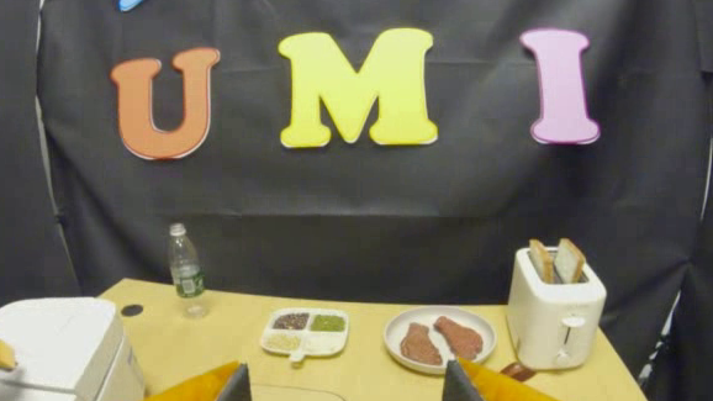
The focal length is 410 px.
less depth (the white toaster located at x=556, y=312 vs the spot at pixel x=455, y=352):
the white toaster located at x=556, y=312
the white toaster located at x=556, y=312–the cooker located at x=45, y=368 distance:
68.7cm
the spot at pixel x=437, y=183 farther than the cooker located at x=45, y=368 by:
58.1cm
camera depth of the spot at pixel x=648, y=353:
86.7cm
